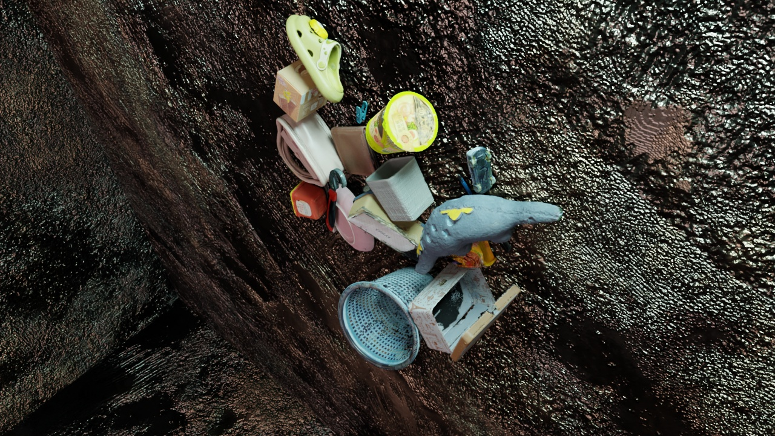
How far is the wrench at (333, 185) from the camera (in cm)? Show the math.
Opposite edges: (340, 170), (329, 230)
Real size parallel to the image plane ≈ 14.9 cm
Apparent size = √((340 - 329)² + (230 - 170)²) = 61 px
Focal length ≈ 560 px
Distance = focal length × real size / apparent size = 560 × 14.9 / 61 = 136.8 cm
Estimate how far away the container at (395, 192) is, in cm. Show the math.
Opposite edges: (384, 162), (420, 216)
Real size parallel to the image plane ≈ 13.7 cm
Apparent size = √((420 - 384)² + (216 - 162)²) = 65 px
Distance = focal length × real size / apparent size = 560 × 13.7 / 65 = 118.0 cm
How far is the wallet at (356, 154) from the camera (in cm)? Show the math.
Opposite edges: (347, 126), (364, 176)
Real size parallel to the image plane ≈ 12.1 cm
Apparent size = √((364 - 347)² + (176 - 126)²) = 53 px
Distance = focal length × real size / apparent size = 560 × 12.1 / 53 = 127.8 cm
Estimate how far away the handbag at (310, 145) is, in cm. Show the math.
Opposite edges: (285, 113), (312, 184)
Real size parallel to the image plane ≈ 18.7 cm
Apparent size = √((312 - 285)² + (184 - 113)²) = 76 px
Distance = focal length × real size / apparent size = 560 × 18.7 / 76 = 137.8 cm
